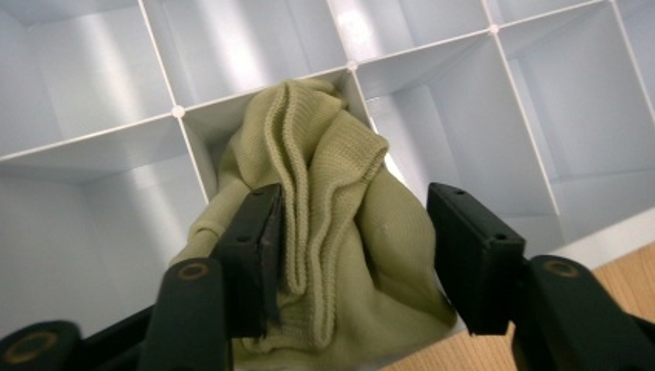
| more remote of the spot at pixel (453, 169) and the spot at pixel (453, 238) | the spot at pixel (453, 169) |
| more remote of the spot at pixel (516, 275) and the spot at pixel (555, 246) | the spot at pixel (555, 246) |
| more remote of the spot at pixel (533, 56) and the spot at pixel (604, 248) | the spot at pixel (533, 56) |
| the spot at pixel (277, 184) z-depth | 9.9 cm |
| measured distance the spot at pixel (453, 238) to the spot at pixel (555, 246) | 4.4 cm |
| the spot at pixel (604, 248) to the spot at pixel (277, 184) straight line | 9.8 cm |
